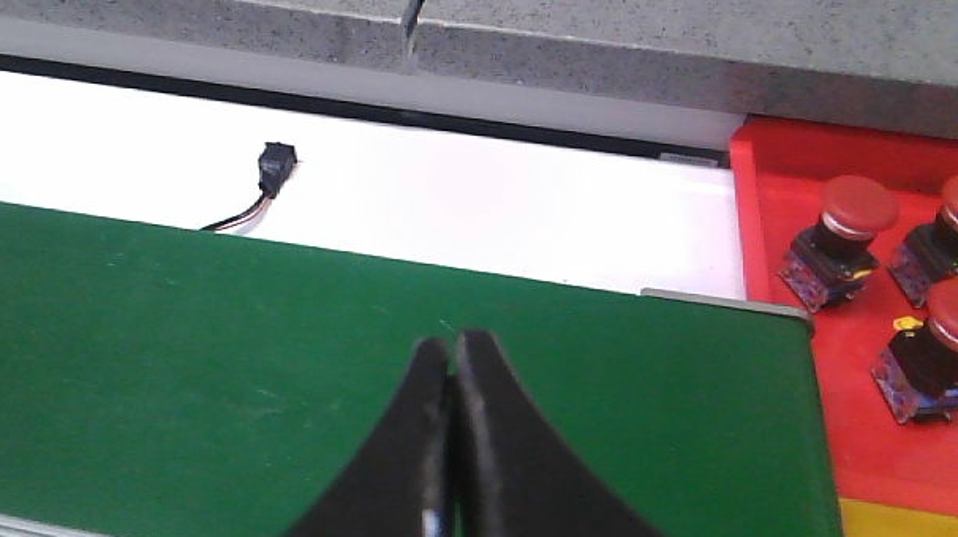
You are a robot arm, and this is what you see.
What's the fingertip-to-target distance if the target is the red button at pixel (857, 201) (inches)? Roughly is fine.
14 inches
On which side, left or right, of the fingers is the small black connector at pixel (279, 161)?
Left
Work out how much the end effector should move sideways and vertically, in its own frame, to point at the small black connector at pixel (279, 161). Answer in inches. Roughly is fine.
5 inches to the left / 4 inches down
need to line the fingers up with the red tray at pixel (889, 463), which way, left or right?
Right
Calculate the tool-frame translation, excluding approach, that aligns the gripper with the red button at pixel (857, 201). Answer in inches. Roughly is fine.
8 inches to the right / 3 inches down
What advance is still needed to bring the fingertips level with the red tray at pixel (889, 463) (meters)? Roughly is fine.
0.21 meters
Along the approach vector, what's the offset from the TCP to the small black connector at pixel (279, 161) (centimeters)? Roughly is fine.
39 centimeters
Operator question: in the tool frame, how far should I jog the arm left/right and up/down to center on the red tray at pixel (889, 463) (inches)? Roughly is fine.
8 inches to the right / 8 inches down
